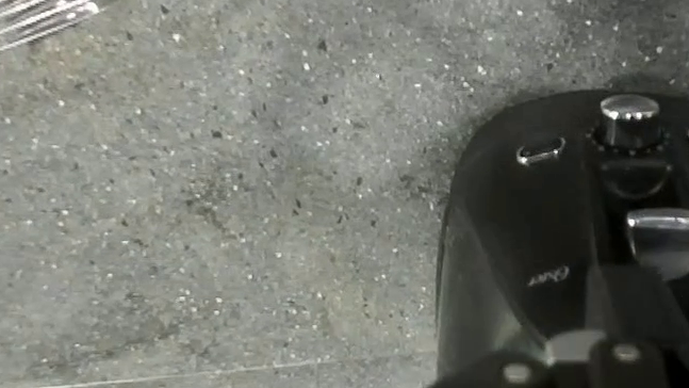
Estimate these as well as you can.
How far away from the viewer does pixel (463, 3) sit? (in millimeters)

about 346 mm

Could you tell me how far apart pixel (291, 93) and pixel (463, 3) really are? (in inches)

about 3.6 in

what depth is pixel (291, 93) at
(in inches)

about 14.9 in

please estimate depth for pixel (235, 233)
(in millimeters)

about 424 mm

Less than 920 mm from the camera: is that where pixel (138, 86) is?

yes

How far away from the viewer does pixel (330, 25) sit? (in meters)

about 0.361 m

